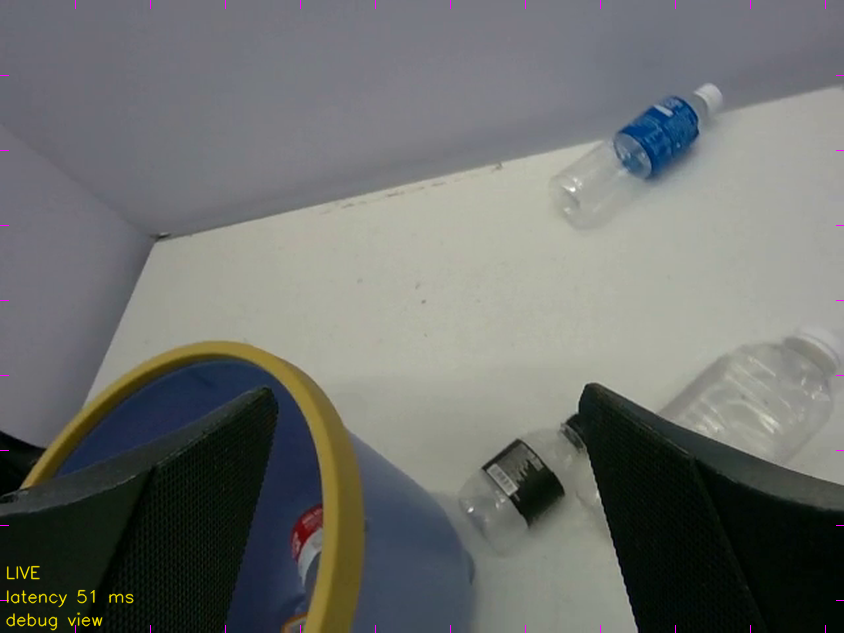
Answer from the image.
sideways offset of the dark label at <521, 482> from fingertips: 7.4 centimeters to the right
